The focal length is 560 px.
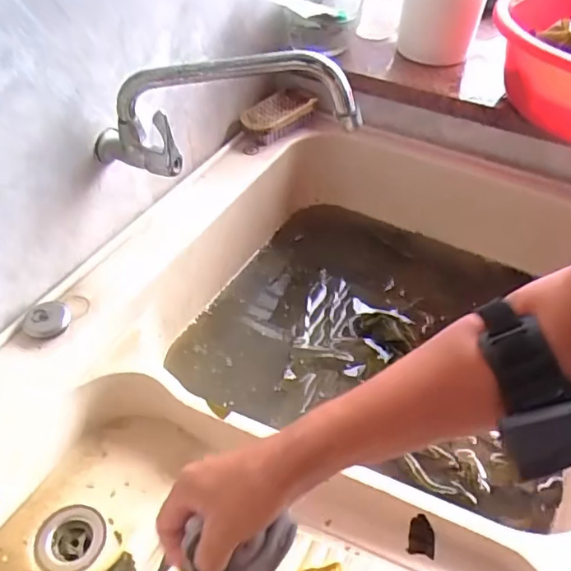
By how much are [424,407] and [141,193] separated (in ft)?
1.477

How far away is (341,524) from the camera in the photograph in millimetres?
511

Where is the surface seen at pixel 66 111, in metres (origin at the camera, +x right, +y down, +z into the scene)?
(-0.213, -0.169, 0.545)

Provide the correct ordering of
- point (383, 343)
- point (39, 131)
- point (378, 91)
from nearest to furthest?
point (39, 131) < point (383, 343) < point (378, 91)

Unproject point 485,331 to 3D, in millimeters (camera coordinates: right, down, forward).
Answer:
(124, 28, 348)

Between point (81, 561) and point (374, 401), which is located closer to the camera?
point (374, 401)

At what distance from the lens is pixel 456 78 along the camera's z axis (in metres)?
0.810

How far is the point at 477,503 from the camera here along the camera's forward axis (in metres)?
0.585

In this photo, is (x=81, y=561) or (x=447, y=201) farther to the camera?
(x=447, y=201)

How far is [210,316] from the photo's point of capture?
2.433 feet

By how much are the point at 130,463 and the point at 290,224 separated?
0.443 metres

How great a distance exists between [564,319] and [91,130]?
474 millimetres

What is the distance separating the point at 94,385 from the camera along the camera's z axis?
0.589 metres

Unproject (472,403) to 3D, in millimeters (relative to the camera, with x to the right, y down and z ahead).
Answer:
(119, 75, 356)

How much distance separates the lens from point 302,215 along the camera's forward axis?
902 mm

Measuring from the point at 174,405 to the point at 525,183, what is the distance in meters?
0.572

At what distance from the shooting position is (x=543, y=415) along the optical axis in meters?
0.324

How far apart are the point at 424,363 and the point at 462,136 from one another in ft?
1.726

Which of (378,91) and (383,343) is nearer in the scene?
(383,343)

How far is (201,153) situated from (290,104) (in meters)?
0.161

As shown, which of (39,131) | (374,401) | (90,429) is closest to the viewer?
(374,401)

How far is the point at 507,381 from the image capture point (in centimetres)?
34.1

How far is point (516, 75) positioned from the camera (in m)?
0.733
